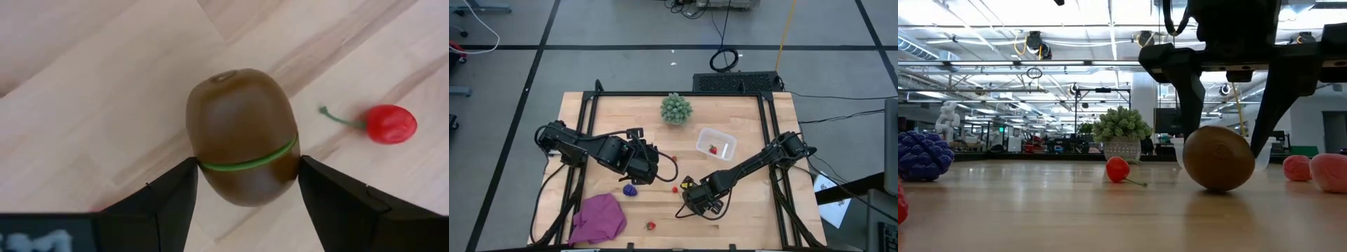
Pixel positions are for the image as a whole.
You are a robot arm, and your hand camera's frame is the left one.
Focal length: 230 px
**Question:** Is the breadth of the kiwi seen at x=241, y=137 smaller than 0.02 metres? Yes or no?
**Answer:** No

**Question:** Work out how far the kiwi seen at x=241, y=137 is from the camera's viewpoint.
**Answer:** 9.3 centimetres

